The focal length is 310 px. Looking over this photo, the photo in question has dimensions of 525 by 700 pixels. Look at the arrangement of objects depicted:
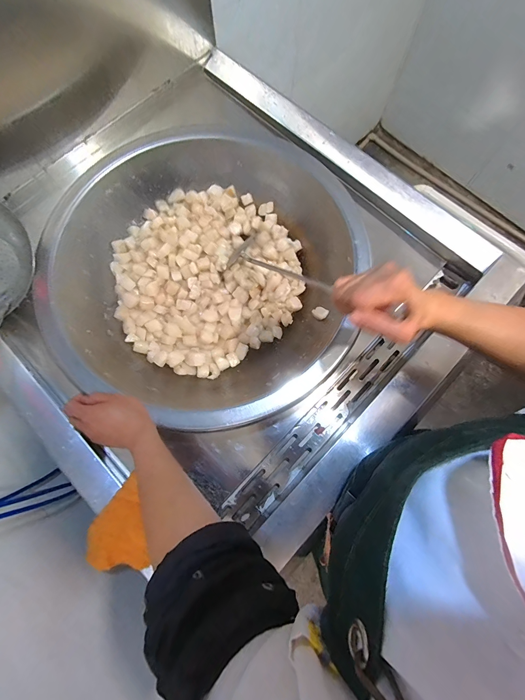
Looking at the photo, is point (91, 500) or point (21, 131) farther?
point (21, 131)

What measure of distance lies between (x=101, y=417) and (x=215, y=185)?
0.521 metres

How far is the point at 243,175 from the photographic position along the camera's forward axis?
660 millimetres

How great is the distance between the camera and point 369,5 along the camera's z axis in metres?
1.253

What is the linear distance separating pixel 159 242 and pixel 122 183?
129 millimetres

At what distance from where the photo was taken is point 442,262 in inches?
24.14

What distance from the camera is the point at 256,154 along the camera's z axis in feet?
2.038

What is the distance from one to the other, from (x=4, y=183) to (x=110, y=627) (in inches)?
30.37

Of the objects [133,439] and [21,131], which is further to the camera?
[21,131]

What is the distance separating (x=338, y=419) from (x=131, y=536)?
363mm

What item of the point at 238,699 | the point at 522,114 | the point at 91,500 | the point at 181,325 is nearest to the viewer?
the point at 238,699

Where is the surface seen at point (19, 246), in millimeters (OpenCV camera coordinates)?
(-444, -188, 568)

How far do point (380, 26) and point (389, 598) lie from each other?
1949mm

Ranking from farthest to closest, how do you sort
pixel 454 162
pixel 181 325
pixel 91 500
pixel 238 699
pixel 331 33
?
pixel 454 162 > pixel 331 33 > pixel 181 325 > pixel 91 500 > pixel 238 699

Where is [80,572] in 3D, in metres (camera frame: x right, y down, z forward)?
(-0.252, 0.309, 0.431)

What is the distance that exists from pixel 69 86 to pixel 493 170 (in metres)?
1.726

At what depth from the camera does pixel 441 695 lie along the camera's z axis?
0.143m

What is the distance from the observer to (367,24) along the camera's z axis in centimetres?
132.1

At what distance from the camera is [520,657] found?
14.5 centimetres

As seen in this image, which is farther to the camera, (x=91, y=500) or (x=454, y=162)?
(x=454, y=162)

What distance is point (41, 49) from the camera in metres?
0.535

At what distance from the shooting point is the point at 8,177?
59.9cm

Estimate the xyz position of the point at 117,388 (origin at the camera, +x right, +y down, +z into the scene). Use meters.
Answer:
(-0.237, 0.062, 0.507)
